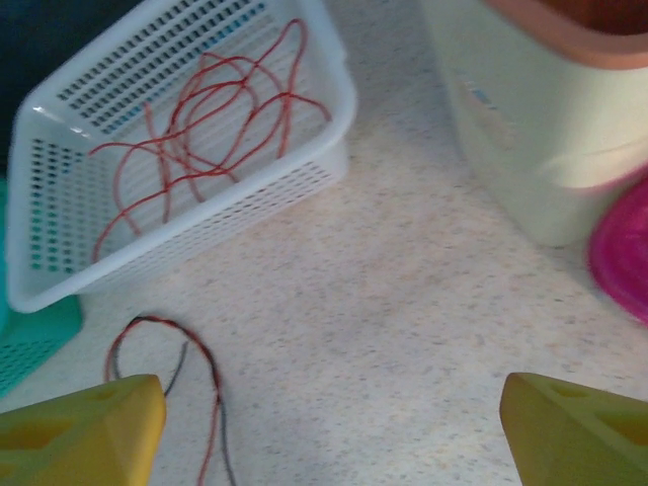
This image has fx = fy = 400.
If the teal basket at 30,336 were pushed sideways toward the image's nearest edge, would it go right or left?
left
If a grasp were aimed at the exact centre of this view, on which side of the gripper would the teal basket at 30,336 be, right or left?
left
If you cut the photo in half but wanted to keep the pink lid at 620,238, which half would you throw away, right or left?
left
